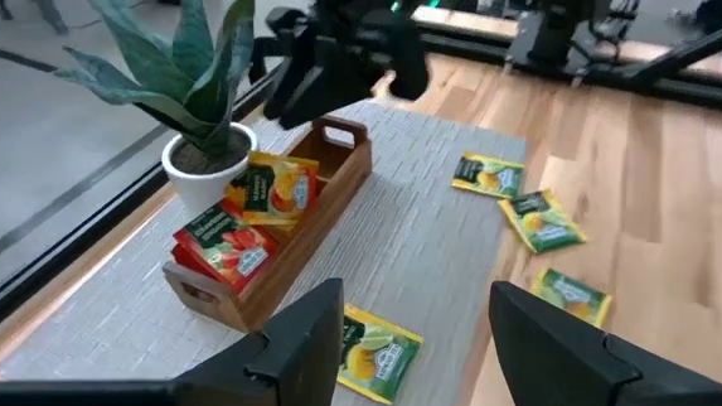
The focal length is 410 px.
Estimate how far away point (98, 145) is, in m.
2.00
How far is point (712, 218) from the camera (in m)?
0.44
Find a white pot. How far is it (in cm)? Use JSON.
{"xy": [200, 188], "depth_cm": 39.0}
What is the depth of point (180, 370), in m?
0.34
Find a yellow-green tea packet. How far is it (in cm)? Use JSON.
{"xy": [379, 346], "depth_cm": 34.5}
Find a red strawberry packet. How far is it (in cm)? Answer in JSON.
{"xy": [231, 247], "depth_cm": 34.9}
